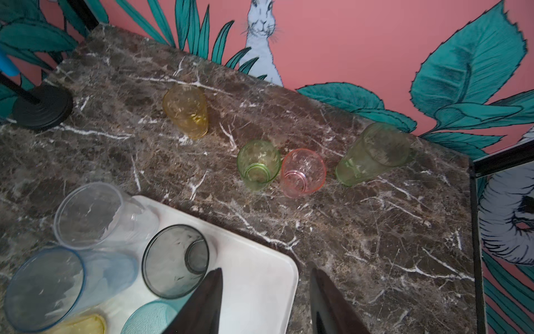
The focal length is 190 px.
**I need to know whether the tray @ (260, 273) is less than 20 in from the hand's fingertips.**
yes

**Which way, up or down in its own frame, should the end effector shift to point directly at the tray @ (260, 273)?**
down

